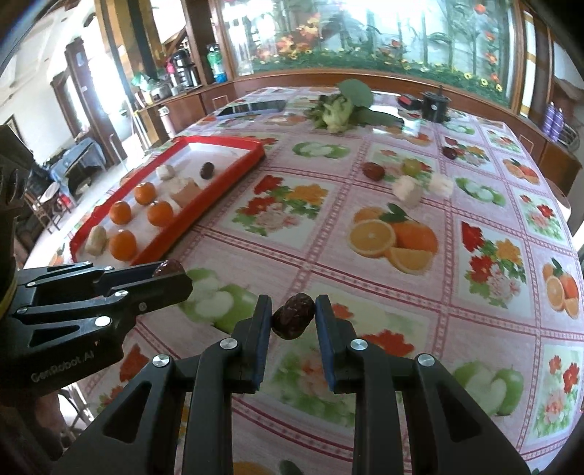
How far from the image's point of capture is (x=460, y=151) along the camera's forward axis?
27.7 cm

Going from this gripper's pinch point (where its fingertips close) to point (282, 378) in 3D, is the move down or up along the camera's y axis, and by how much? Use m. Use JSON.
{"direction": "down", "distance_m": 0.053}

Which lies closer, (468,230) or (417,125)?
(468,230)

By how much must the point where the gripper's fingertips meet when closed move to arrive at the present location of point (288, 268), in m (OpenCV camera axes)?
(-0.002, -0.016, 0.057)

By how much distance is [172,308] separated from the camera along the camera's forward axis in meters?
0.174

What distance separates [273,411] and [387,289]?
0.122 m

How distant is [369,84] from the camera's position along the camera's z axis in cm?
92.3

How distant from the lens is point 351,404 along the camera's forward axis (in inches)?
4.43

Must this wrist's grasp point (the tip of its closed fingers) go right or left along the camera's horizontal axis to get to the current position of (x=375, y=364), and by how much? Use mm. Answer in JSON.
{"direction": "right", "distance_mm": 28}

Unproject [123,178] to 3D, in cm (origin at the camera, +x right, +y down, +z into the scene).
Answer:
(-35.0, -13.7, 36.0)

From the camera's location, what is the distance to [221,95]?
1.236 meters

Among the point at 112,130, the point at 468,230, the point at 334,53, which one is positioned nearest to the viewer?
the point at 468,230

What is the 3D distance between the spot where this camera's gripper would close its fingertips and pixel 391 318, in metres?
0.077

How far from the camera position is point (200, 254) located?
21.0 cm

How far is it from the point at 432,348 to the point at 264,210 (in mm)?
203

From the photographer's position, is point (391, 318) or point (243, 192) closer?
point (391, 318)

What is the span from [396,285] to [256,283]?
11.4 cm

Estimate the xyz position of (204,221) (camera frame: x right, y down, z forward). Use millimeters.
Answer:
(-96, -25, 240)

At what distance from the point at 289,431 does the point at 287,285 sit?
0.111 meters

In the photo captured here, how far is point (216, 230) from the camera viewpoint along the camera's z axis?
0.227m

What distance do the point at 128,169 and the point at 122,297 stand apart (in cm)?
320.2

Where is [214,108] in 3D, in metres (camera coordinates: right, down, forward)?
(-0.522, -0.934, 1.291)

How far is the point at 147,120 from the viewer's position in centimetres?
154.8

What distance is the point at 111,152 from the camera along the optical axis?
2494mm

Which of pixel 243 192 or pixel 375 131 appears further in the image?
pixel 375 131

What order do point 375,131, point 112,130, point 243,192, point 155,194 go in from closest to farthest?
point 243,192
point 155,194
point 375,131
point 112,130

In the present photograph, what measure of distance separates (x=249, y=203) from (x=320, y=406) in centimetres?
20.9
